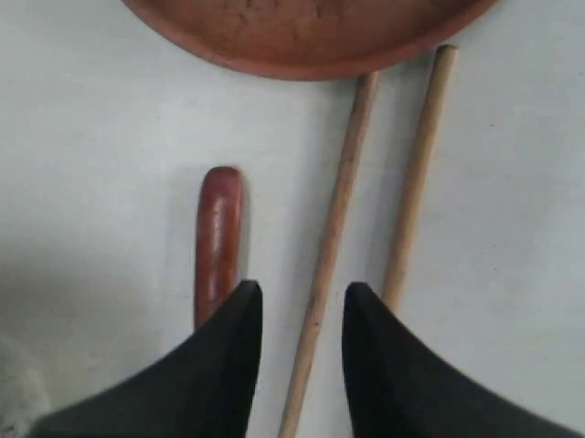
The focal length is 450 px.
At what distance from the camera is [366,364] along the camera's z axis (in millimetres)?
90

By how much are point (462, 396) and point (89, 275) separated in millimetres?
140

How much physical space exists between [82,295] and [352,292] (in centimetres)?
10.9

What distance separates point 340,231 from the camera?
0.160 meters

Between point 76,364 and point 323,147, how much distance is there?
0.405ft

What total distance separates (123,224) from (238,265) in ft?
0.143

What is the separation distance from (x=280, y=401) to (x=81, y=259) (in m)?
0.091

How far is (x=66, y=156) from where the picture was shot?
0.160 metres

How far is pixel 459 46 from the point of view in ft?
0.498

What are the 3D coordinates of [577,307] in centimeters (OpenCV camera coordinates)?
(10.2, 3.9, 16.3)

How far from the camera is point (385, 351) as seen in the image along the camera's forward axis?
0.268ft

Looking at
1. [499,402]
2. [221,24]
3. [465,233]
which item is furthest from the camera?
[465,233]

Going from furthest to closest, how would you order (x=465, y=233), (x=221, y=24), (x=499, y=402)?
(x=465, y=233), (x=221, y=24), (x=499, y=402)

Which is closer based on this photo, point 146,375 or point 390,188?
point 146,375

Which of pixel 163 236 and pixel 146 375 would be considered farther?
pixel 163 236

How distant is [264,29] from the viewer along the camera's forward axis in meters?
0.139

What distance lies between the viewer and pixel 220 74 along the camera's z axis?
0.507ft

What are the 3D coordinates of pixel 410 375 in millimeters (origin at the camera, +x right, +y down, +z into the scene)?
(19, 29, 74)

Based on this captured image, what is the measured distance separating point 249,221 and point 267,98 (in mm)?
44

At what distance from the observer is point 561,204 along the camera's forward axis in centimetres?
15.7

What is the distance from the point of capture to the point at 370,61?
0.134 m

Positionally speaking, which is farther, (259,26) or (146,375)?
(259,26)

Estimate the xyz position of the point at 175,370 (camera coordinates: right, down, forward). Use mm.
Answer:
(-19, 27, 73)
